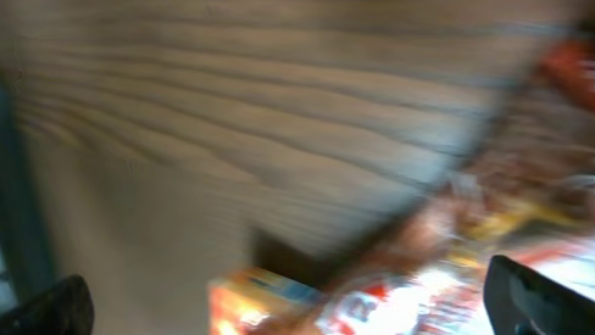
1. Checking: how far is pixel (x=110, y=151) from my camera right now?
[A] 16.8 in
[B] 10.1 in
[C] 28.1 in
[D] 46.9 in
B
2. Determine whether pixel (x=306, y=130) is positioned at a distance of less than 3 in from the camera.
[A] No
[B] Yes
A
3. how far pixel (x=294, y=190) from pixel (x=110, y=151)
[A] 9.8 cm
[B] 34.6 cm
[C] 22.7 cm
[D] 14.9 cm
D
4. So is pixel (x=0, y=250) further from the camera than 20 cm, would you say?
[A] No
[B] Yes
B
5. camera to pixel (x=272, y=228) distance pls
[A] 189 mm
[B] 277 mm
A
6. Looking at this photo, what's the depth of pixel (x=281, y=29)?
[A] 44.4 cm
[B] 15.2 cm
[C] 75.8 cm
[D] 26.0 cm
B
